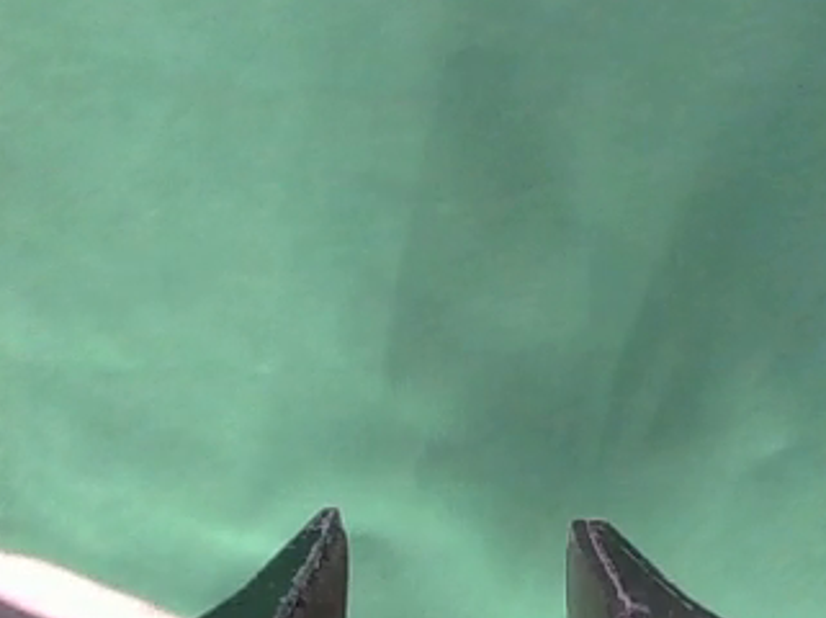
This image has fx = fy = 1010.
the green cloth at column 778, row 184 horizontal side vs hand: right
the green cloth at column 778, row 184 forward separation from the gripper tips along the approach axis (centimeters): 3
